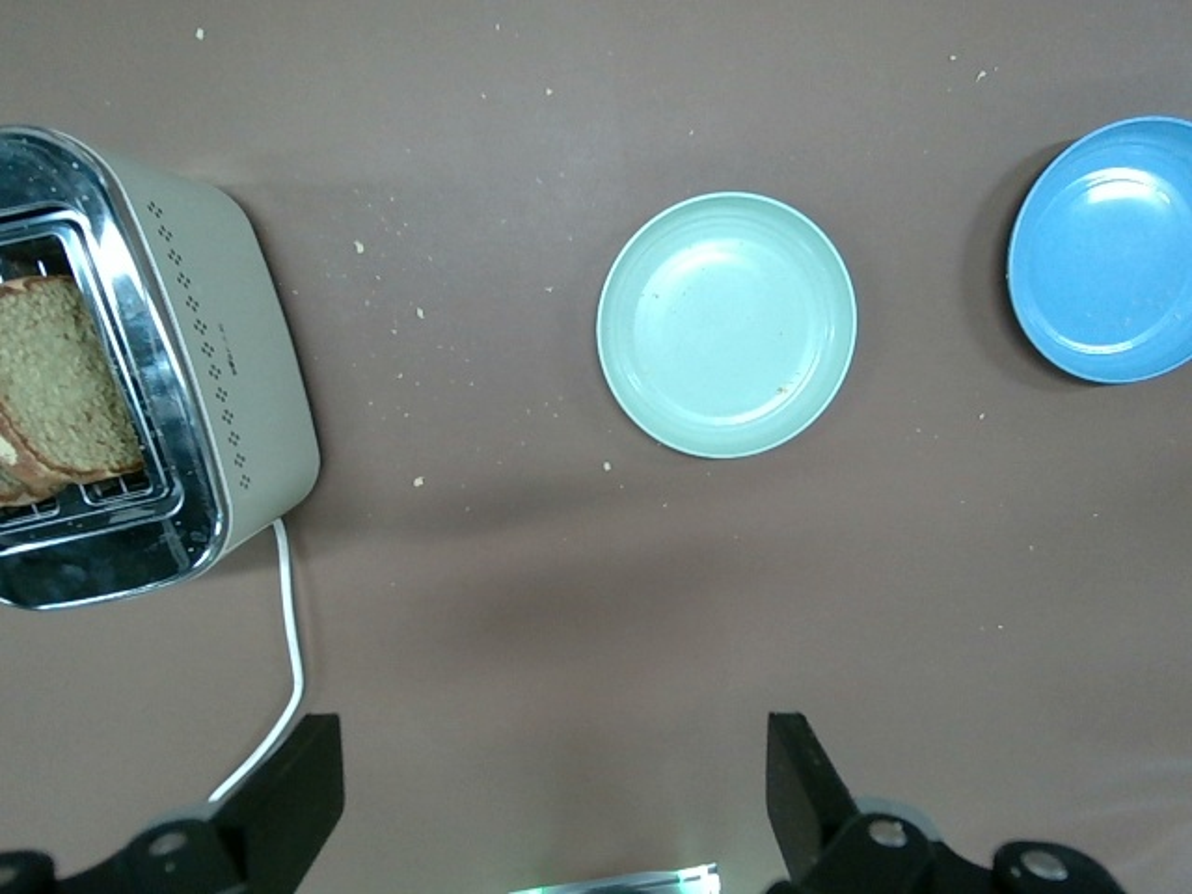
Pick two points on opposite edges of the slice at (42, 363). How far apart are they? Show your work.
Real size ≈ 10.4 cm
Opposite edges: (18, 280), (77, 484)
Size in pixels = √((77 − 18)² + (484 − 280)²) = 212 px
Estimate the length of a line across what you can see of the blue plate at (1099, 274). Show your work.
Real size ≈ 18.9 cm
Opposite edges: (1099, 129), (1099, 380)
Size in pixels = 380 − 129 = 251 px
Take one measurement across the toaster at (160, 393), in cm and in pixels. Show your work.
Real size ≈ 23.8 cm
Opposite edges: (160, 172), (160, 587)
Size in pixels = 587 − 172 = 415 px
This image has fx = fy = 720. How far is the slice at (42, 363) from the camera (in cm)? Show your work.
Depth = focal length × real size ÷ size in pixels = 720 × 10.4 ÷ 212 = 35.3 cm
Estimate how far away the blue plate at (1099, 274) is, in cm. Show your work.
Depth = focal length × real size ÷ size in pixels = 720 × 18.9 ÷ 251 = 54.2 cm
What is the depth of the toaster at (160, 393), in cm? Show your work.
Depth = focal length × real size ÷ size in pixels = 720 × 23.8 ÷ 415 = 41.3 cm
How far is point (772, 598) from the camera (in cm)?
61.4
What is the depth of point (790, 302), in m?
0.56
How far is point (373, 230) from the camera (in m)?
0.54
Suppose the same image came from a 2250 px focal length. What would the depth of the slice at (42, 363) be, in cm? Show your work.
Depth = focal length × real size ÷ size in pixels = 2250 × 10.4 ÷ 212 = 110.4 cm
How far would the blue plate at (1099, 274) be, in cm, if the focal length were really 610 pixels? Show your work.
Depth = focal length × real size ÷ size in pixels = 610 × 18.9 ÷ 251 = 45.9 cm
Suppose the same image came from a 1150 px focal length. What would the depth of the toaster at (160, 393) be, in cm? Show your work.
Depth = focal length × real size ÷ size in pixels = 1150 × 23.8 ÷ 415 = 66.0 cm
